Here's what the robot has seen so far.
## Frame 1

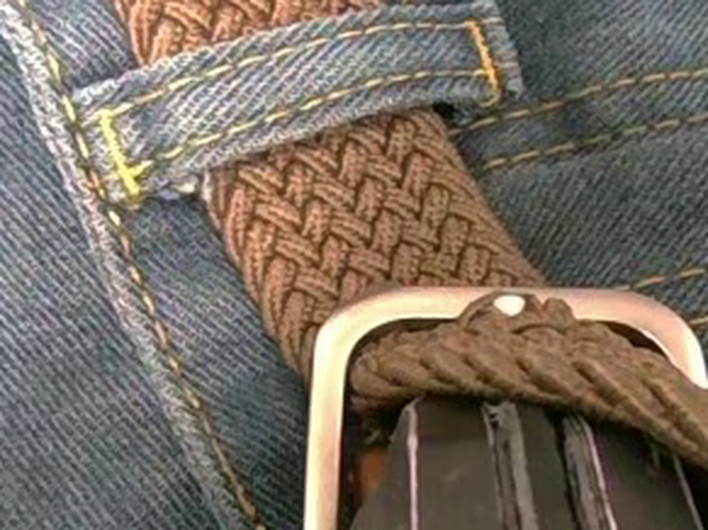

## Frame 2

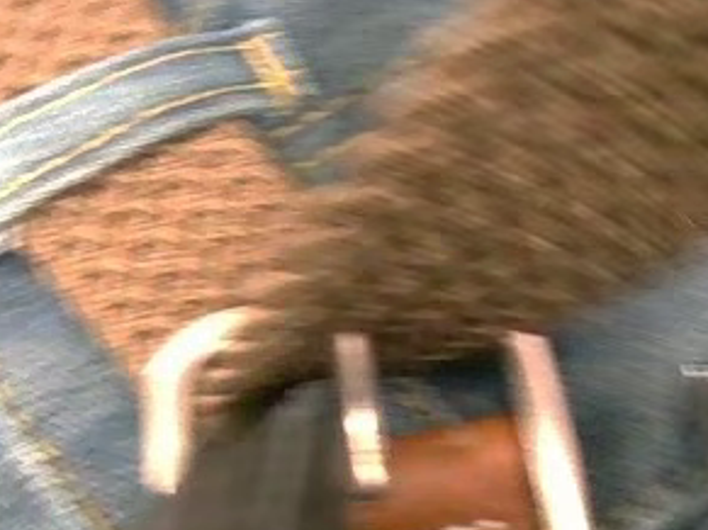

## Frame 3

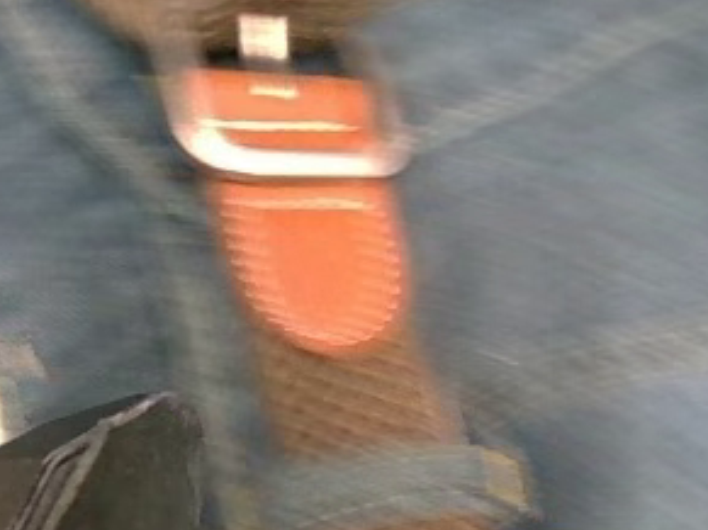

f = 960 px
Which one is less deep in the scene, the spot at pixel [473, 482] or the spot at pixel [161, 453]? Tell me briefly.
The closer one is the spot at pixel [161, 453].

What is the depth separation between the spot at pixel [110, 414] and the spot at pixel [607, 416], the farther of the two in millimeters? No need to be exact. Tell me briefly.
73 mm more distance.

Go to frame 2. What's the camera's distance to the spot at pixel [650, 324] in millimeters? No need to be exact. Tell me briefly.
It's roughly 101 mm from the lens.

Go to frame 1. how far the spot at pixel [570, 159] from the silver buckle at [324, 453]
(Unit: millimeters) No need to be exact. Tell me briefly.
~49 mm

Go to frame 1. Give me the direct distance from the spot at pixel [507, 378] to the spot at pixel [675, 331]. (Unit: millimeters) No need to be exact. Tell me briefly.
I'd say 21 mm.

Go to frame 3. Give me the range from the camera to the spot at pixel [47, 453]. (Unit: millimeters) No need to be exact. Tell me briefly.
The depth is 76 mm.

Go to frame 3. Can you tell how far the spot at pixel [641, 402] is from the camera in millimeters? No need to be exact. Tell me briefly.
The camera is 158 mm from the spot at pixel [641, 402].

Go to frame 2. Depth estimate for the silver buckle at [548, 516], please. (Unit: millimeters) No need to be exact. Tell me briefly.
About 89 mm.

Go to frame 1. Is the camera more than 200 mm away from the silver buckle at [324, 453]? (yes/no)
No.

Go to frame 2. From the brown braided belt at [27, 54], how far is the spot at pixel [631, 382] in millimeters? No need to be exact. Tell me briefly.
86 mm

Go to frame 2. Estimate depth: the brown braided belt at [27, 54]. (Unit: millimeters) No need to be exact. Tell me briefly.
Maybe 128 mm.

